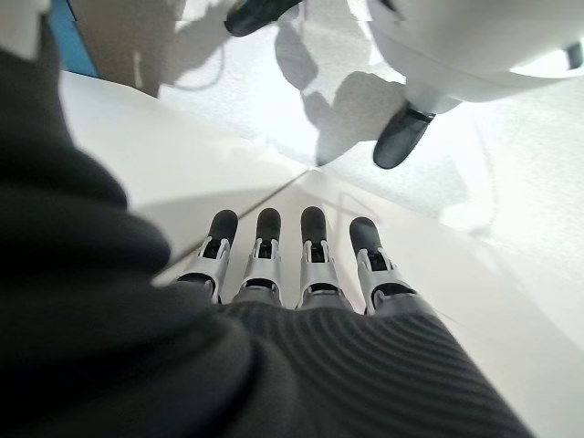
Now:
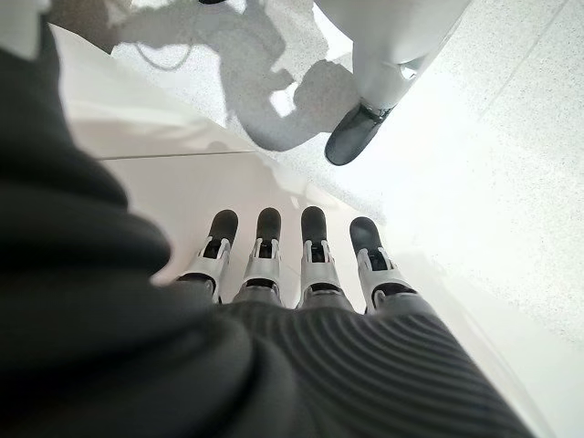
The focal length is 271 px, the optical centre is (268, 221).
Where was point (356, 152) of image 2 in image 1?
[405, 154]
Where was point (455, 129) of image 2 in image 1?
[511, 114]
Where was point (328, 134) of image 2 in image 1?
[374, 140]
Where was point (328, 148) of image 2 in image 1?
[376, 153]
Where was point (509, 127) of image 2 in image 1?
[569, 105]
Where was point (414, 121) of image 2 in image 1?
[464, 113]
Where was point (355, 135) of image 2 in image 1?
[403, 137]
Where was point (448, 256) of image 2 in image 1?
[520, 248]
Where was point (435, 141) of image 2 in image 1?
[490, 130]
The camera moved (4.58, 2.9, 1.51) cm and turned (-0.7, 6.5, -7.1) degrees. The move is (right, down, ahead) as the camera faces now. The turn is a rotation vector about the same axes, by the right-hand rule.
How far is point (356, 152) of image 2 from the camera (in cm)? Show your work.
Same point in image 1: (405, 154)
Lens distortion: small
Without the rotation = (405, 154) rotated by (0.7, -6.5, 7.1) degrees = (376, 169)
Shift in x = 376 - 356 = 20 px
Pixels from centre = 376 - 268 = 108 px
Depth = (focal length * move right - pixels from centre * move ahead) / shift = (271 * 4.58 - 108 * 1.51) / 20 = (1241.18 - 163.08) / 20 = 1078.1 / 20 = 53.9 cm
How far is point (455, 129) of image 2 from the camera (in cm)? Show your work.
Same point in image 1: (511, 114)
Lens distortion: small
Without the rotation = (511, 114) rotated by (0.7, -6.5, 7.1) degrees = (471, 146)
Shift in y = 146 - 129 = 17 px
Pixels from centre = 146 - 221 = -75 px
Depth = (focal length * move down - pixels from centre * move ahead) / shift = (271 * 2.9 - (-75) * 1.51) / 17 = (785.9 - (-113.25)) / 17 = 899.15 / 17 = 52.9 cm
